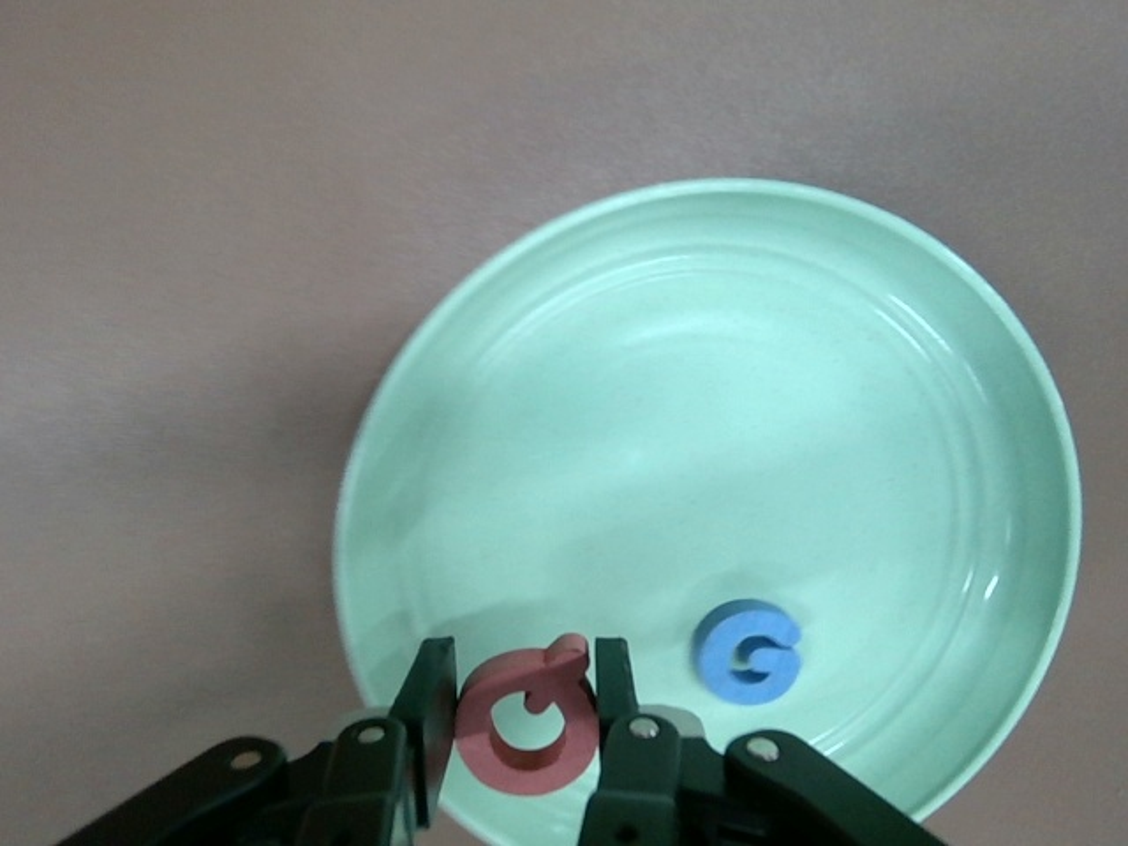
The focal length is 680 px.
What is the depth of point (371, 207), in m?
0.183
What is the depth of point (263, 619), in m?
0.201
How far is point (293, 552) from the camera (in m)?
0.198
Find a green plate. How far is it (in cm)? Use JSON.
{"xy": [705, 353], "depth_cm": 19.0}
